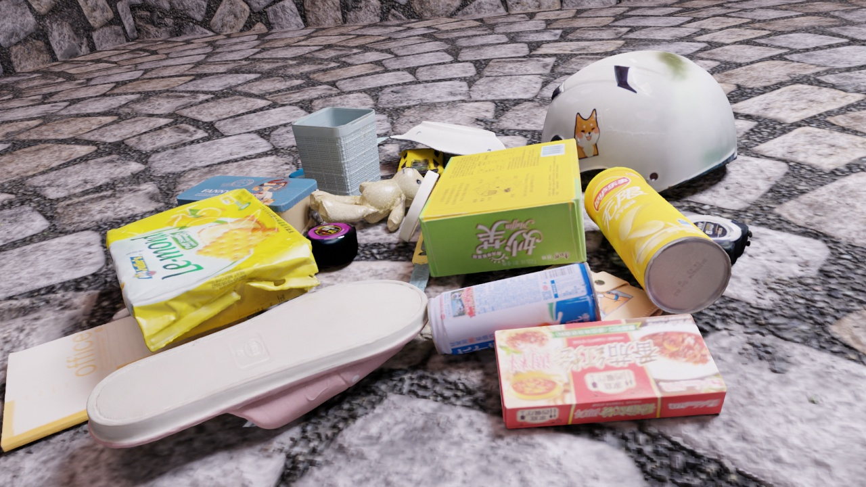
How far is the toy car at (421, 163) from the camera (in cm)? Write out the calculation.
Endpoints: (400, 158), (445, 164)
Real span ≈ 6.6 cm
Span in pixels = √((445 - 400)² + (164 - 158)²) = 45 px
Focal length ≈ 620 px
Depth = focal length × real span / span in pixels = 620 × 6.6 / 45 = 90.9 cm
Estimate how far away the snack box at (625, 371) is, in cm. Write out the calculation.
Endpoints: (499, 380), (716, 364)
Real span ≈ 16.0 cm
Span in pixels = √((716 - 499)² + (380 - 364)²) = 218 px
Depth = focal length × real span / span in pixels = 620 × 16.0 / 218 = 45.5 cm
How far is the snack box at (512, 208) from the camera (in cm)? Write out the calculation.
Endpoints: (418, 216), (583, 200)
Real span ≈ 18.2 cm
Span in pixels = √((583 - 418)² + (216 - 200)²) = 166 px
Depth = focal length × real span / span in pixels = 620 × 18.2 / 166 = 68.0 cm
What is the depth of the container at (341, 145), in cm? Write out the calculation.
Endpoints: (298, 150), (378, 150)
Real span ≈ 11.2 cm
Span in pixels = 378 - 298 = 80 px
Depth = focal length × real span / span in pixels = 620 × 11.2 / 80 = 86.8 cm
